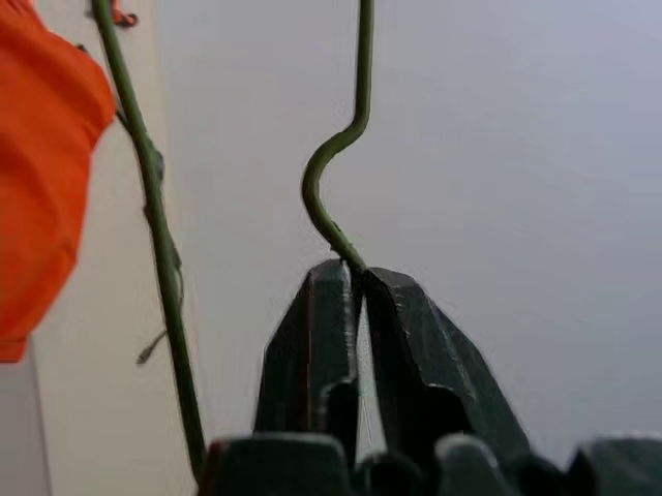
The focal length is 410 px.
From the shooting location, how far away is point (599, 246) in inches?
20.43

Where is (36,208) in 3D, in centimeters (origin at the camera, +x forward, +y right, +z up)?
(26.1, -18.6, 2.5)

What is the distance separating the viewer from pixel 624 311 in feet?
1.700

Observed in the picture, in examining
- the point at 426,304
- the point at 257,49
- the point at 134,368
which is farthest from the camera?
the point at 257,49

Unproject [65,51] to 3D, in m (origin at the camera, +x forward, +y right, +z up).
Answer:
(0.287, -0.184, 0.139)

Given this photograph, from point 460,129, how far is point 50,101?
444 millimetres

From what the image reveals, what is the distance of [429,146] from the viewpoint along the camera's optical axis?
529 millimetres

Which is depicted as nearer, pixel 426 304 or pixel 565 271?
pixel 426 304

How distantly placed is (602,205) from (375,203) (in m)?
0.290

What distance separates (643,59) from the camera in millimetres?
521

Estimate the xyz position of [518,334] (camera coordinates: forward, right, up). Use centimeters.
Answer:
(51.8, 24.6, -11.2)

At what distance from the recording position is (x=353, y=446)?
0.210 feet

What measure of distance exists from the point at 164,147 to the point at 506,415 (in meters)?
0.566

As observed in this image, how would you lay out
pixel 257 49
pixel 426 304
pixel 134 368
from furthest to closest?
pixel 257 49
pixel 134 368
pixel 426 304

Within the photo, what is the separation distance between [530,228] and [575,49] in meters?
0.240

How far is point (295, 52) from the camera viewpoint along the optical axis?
0.553 meters

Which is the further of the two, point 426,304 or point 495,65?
point 495,65

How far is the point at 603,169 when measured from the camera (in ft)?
1.706

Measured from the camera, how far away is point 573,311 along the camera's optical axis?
1.701 feet

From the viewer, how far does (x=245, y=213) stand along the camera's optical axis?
1.824 ft

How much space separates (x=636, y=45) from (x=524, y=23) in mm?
145

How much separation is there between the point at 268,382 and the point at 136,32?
571mm

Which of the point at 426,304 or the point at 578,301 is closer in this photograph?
the point at 426,304
